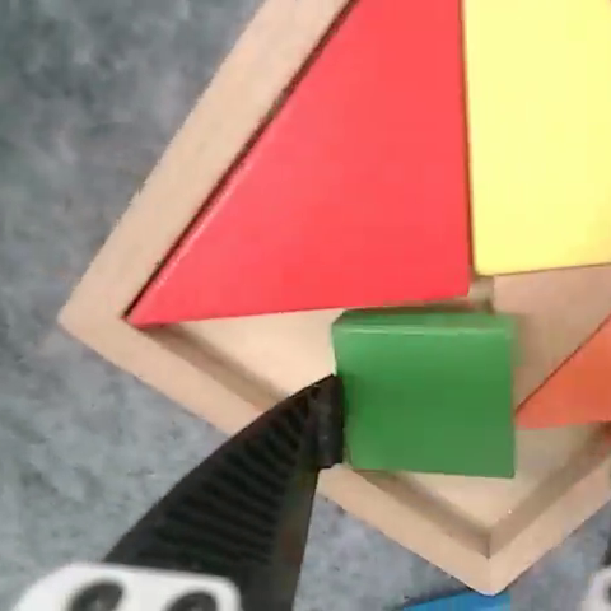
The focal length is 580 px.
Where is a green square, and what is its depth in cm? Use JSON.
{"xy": [424, 393], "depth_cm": 13.0}
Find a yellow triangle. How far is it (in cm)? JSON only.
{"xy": [600, 141], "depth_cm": 11.3}
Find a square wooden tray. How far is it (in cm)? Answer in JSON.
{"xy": [168, 210], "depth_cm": 12.3}
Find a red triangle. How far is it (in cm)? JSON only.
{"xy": [346, 191], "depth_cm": 11.9}
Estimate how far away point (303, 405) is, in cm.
11.6
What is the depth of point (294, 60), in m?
0.113
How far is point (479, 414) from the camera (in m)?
0.130
